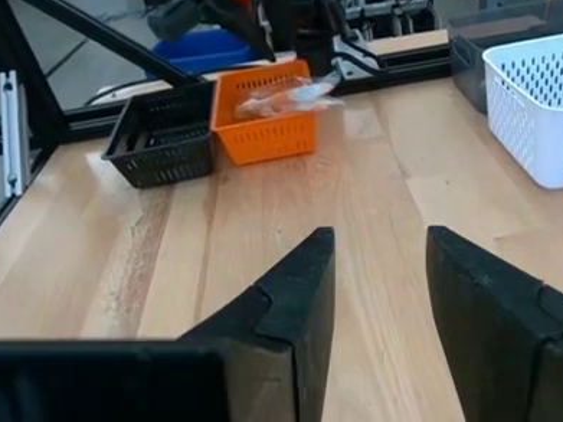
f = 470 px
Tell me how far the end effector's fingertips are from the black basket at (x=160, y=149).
40.3 centimetres

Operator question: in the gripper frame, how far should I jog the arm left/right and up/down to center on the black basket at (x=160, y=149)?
18.5 centimetres to the left, 9.3 centimetres down

